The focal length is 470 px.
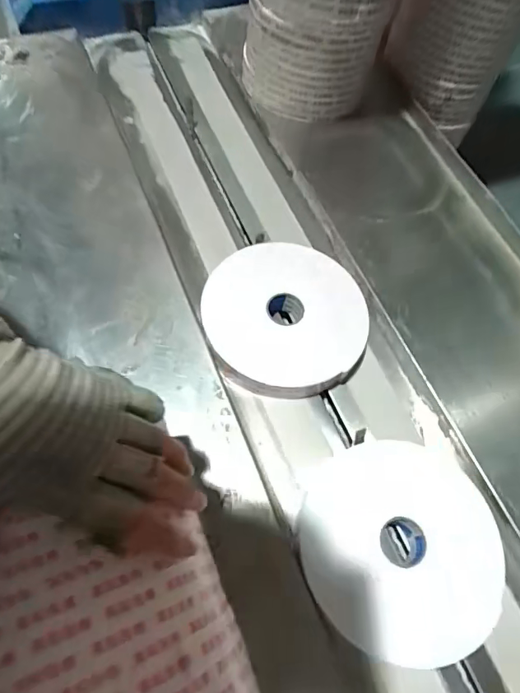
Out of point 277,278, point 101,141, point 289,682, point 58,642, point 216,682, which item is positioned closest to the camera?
point 58,642

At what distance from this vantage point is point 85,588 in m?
0.231

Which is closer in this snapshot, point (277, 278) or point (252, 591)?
point (252, 591)

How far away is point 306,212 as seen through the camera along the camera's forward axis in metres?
0.600

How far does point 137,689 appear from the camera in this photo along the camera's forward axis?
0.717 feet

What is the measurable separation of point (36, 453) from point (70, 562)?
0.059m

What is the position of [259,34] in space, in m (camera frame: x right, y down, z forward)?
(-0.001, -0.407, 0.611)

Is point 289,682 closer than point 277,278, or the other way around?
point 289,682

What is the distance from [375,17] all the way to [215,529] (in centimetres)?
61.0

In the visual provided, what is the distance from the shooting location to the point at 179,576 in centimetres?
26.4

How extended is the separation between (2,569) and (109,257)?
1.153 ft

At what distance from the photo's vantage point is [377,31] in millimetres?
598

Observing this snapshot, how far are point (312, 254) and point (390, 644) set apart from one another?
0.379m

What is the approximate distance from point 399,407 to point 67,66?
0.601 meters

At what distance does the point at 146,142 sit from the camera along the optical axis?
627 millimetres

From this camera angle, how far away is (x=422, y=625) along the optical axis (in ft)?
1.267

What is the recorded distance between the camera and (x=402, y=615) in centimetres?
39.0

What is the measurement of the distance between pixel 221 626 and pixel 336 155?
2.109 ft

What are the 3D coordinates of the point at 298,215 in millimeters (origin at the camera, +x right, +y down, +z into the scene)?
(51, -175, 622)

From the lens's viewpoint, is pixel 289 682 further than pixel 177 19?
No

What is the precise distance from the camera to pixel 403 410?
1.709 ft

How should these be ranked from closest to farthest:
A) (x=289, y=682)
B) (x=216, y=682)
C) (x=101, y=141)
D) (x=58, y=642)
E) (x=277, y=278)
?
(x=58, y=642) < (x=216, y=682) < (x=289, y=682) < (x=277, y=278) < (x=101, y=141)

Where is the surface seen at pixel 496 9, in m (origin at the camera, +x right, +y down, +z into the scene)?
(0.292, -0.415, 0.576)
